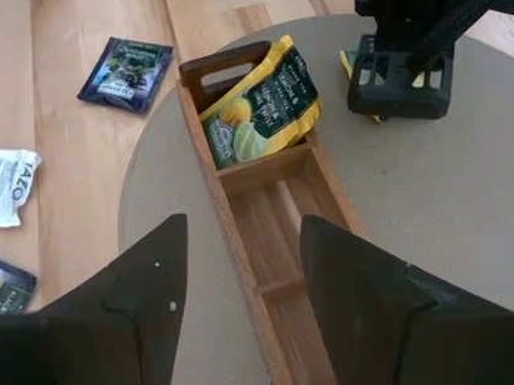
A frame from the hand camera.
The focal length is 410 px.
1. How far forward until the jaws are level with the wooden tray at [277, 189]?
That'd be 178 millimeters.
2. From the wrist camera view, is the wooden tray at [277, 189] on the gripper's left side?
No.
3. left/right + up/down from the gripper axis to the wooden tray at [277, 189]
Go 38 millimeters to the right and 68 millimeters down.
